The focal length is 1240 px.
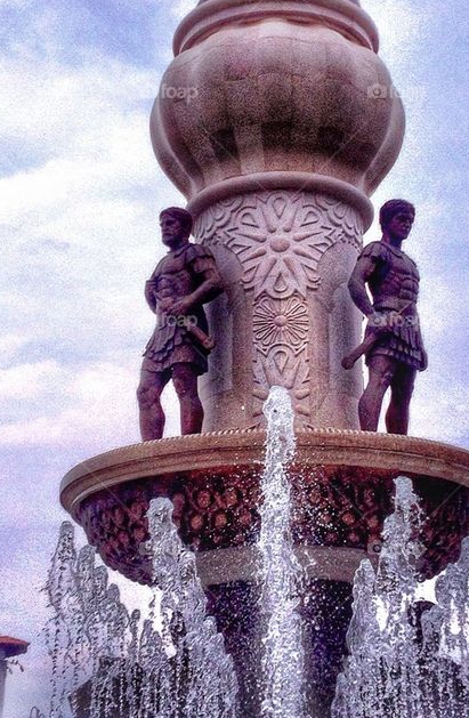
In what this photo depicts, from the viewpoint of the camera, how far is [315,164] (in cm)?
838

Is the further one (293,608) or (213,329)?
(213,329)

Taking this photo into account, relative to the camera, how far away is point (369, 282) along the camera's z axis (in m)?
7.84

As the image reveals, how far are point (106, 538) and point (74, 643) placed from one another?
601 mm

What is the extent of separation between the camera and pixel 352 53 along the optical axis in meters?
8.33

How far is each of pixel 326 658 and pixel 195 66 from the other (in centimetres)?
400

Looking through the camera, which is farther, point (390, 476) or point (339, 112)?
point (339, 112)

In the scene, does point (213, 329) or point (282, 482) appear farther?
point (213, 329)

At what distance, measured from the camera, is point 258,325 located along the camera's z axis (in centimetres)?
801

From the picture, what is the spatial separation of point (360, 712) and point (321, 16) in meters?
4.68

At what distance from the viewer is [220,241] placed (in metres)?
8.36

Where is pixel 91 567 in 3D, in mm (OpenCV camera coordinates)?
(-834, 1221, 7487)

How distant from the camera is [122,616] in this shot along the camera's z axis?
744 cm

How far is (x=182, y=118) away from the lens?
27.9 ft

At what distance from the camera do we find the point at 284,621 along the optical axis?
6.77 metres

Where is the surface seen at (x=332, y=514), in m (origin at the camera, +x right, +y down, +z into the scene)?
(0.53, 0.83, 6.77)

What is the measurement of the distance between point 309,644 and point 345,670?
0.26 metres

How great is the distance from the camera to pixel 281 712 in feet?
21.6

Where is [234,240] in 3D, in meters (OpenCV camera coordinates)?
(0.00, -0.80, 8.28)

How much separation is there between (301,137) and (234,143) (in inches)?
18.5

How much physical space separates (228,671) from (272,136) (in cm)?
348
